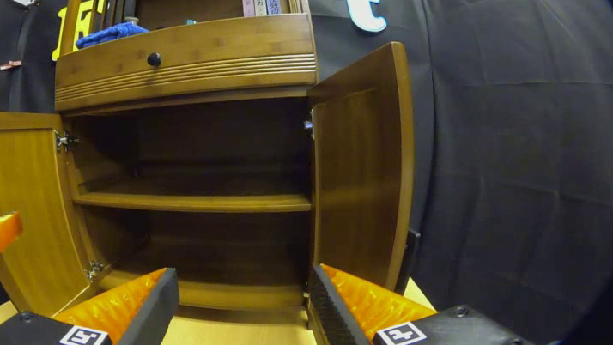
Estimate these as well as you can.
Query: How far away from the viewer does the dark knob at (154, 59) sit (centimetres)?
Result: ~38.4 cm
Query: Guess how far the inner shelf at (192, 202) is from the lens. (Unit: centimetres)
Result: ~49.1 cm
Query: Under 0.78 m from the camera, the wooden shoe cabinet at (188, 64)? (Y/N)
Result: Y
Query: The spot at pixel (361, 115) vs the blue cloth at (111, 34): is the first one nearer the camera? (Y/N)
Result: Y
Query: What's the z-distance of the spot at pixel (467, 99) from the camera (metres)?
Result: ~0.933 m
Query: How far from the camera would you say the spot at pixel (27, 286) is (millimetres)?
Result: ~275 mm
